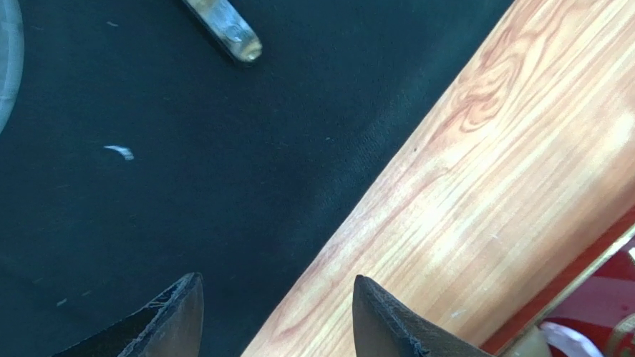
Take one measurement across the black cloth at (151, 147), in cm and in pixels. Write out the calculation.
Actual size ≈ 13.1 cm
Edges: (25, 50), (306, 267)
Size in pixels = √((306 - 25)² + (267 - 50)²) = 355 px
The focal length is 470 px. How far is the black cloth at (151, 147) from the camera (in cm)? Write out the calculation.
Distance from the camera = focal length × actual size / size in pixels = 470 × 13.1 / 355 = 17.3 cm
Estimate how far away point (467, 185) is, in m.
0.217
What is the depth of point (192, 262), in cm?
18.0
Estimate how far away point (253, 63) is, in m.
0.178
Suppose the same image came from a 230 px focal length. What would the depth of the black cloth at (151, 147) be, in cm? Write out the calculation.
Distance from the camera = focal length × actual size / size in pixels = 230 × 13.1 / 355 = 8.5 cm
